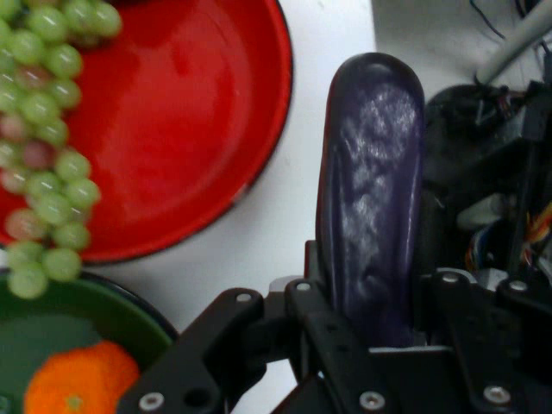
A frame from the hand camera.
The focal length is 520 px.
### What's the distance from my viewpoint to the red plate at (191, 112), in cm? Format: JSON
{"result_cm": 34.6}

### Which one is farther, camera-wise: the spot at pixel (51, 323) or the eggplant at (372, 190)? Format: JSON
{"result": "spot at pixel (51, 323)"}

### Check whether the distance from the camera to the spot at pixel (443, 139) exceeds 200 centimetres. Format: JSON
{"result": false}

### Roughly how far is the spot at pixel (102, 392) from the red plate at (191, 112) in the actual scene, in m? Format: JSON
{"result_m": 0.179}

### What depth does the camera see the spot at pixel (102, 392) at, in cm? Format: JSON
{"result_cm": 27.0}

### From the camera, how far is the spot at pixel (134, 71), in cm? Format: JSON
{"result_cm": 34.9}

